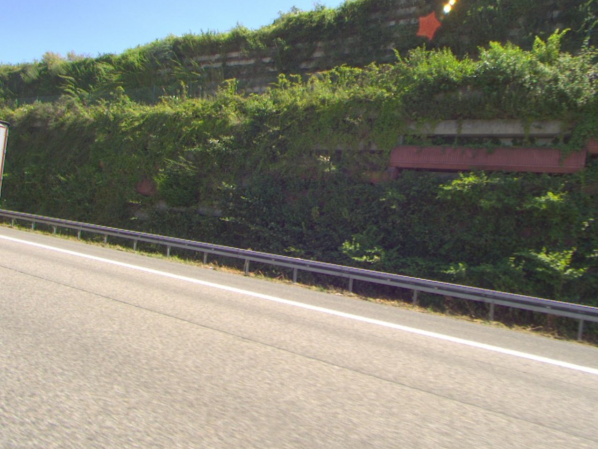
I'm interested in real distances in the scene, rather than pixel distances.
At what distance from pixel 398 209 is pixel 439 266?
7.26 feet

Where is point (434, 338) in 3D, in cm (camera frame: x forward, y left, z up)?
(826, -246, -200)

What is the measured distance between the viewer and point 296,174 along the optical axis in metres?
18.8

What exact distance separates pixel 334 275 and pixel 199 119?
44.4 ft

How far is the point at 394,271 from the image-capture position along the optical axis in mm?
14609

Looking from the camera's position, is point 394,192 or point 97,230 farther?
point 97,230

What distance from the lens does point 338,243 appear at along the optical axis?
55.3 feet

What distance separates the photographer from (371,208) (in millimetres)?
16553

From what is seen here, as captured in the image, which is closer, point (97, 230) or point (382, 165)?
point (382, 165)

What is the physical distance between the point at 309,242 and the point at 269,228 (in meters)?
1.90

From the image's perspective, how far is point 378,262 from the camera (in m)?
14.8

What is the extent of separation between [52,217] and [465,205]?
22.8m

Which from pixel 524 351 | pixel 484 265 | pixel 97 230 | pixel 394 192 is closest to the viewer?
pixel 524 351

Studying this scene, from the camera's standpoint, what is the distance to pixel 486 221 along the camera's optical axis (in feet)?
46.8

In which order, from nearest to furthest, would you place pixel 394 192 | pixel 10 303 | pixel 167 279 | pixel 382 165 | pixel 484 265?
1. pixel 10 303
2. pixel 167 279
3. pixel 484 265
4. pixel 394 192
5. pixel 382 165

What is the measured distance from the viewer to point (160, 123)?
2435 cm

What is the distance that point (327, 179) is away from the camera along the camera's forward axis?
18320mm

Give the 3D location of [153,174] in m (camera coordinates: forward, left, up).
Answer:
(23.28, 7.23, 2.39)

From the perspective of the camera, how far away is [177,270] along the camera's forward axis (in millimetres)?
14095

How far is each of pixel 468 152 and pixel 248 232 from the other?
9.12 metres

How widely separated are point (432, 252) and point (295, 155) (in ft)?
24.2

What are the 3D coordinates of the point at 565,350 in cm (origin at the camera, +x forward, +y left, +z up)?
(867, -510, -233)

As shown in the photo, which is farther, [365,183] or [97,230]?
[97,230]
